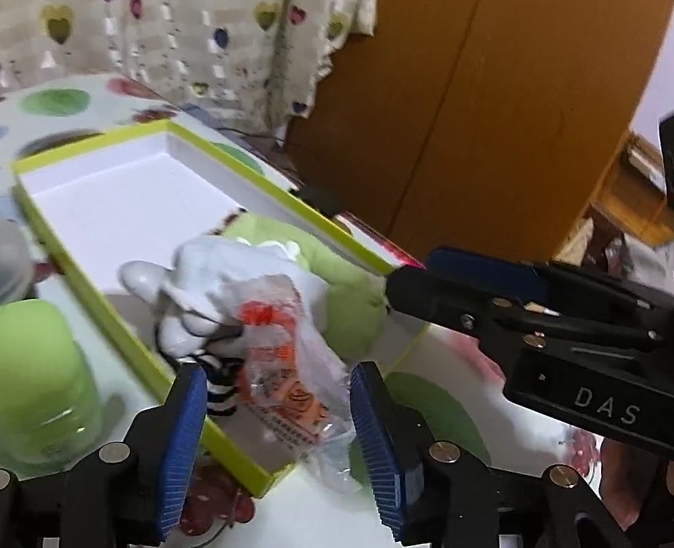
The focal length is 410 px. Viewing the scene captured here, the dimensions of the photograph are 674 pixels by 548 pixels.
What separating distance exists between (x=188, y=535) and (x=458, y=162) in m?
0.92

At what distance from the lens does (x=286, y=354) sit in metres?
0.15

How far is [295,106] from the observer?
97.1cm

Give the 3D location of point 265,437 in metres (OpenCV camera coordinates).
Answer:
(-0.032, 0.078, 0.184)

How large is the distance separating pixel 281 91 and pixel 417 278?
0.95m

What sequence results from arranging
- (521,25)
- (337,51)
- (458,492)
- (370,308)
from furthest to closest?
1. (337,51)
2. (521,25)
3. (370,308)
4. (458,492)

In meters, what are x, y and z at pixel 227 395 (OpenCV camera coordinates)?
(-0.049, 0.056, 0.178)

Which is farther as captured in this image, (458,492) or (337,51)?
(337,51)

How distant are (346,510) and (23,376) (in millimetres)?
150

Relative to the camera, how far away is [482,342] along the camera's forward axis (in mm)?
131

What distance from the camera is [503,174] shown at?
855 mm

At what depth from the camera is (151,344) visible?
20.0cm

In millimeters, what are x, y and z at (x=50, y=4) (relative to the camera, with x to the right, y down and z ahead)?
(-426, -426, 421)

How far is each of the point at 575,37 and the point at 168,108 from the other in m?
0.77

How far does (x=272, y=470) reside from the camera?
173 millimetres

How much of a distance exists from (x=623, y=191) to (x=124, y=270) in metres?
1.36

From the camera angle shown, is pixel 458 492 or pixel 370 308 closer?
pixel 458 492

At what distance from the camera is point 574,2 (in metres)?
0.59

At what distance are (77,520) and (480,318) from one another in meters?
0.13

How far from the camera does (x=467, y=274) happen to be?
0.19 metres

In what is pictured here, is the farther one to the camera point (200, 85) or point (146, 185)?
point (200, 85)

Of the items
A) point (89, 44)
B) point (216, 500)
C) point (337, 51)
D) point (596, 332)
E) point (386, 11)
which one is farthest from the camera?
point (337, 51)

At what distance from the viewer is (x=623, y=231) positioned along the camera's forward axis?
3.151 feet
